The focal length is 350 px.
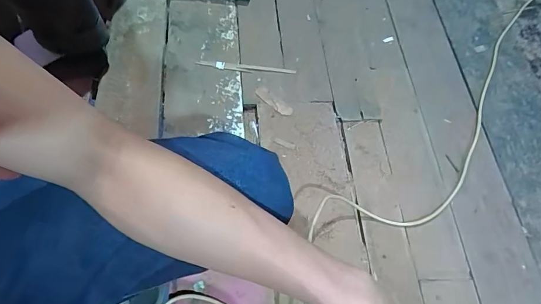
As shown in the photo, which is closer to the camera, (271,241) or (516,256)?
(271,241)

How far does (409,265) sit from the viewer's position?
2.229 feet

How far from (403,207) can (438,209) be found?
7.1 centimetres

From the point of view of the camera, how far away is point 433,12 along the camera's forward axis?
38.26 inches

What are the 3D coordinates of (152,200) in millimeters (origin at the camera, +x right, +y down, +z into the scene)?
(-95, 39, 282)

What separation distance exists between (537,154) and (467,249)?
0.294m

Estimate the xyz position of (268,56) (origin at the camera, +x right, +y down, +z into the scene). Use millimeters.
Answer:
(-7, -254, 921)

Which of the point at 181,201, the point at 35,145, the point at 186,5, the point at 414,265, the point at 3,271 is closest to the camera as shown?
the point at 35,145

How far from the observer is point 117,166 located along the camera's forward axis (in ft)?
0.888

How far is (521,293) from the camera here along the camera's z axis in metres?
0.682

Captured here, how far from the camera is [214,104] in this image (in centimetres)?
77.4

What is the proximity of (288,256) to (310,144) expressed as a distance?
48.5 cm

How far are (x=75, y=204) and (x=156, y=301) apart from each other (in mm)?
293

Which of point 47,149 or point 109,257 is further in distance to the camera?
point 109,257

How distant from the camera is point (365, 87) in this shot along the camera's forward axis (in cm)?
85.8

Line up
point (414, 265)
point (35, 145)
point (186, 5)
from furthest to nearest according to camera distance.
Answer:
point (186, 5)
point (414, 265)
point (35, 145)

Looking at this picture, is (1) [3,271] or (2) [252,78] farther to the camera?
(2) [252,78]

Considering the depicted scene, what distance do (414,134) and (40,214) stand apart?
0.730 metres

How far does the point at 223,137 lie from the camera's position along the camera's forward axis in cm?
40.3

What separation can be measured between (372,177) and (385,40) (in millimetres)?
397

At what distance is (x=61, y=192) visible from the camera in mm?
339

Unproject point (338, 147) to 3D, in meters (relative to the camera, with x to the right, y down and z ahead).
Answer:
(0.148, -0.010, 0.765)

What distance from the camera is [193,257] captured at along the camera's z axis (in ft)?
0.991
